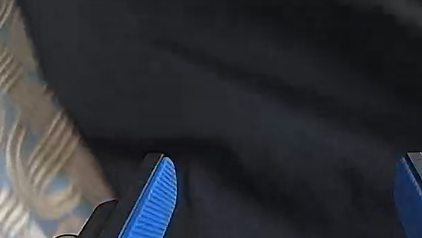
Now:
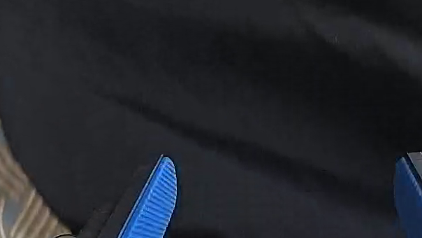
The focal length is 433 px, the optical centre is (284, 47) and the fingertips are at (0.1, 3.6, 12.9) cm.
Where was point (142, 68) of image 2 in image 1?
[169, 12]
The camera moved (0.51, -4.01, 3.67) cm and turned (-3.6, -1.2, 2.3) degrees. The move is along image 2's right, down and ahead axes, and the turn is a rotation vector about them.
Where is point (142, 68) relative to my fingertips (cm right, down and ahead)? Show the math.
In image 1: (169, 12)
Lens distortion: small
Without the rotation = (169, 12) rotated by (3.6, 1.2, -2.3) degrees = (176, -11)
Disparity in y = -11 - 68 = -79 px
Pixels from centre = -11 - 47 = -58 px
Depth = (focal length · move down - pixels from centre · move ahead) / disparity = (433 · (-4.01) - (-58) · 3.67) / (-79) = (-1736.33 - (-212.86)) / (-79) = -1523.47 / (-79) = 19.3 cm
Right of the camera ≈ -6.6 cm
Down from the camera ≈ 1.0 cm
From the fingertips = (right, down, depth) - fingertips = (-6.6, 1.0, 19.3) - (0.1, 3.6, 12.9) = (-6.7, -2.6, 6.4) cm
Would the fingertips close on that exact spot? no
